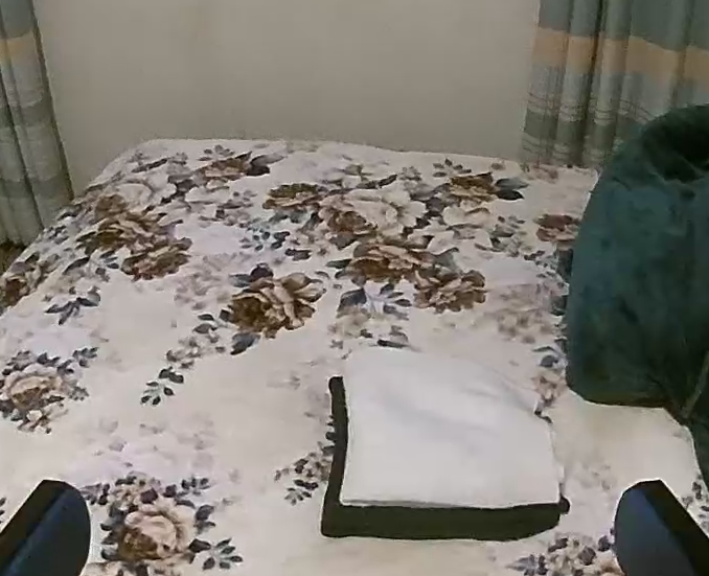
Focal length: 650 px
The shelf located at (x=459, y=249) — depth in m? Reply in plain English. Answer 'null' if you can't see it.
null
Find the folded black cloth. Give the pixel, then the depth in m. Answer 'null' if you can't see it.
(x=439, y=519), 0.77 meters
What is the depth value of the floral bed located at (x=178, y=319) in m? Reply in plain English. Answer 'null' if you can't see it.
I'd estimate 1.11 meters.
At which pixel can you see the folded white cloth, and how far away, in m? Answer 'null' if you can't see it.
(x=443, y=444), 0.80 meters
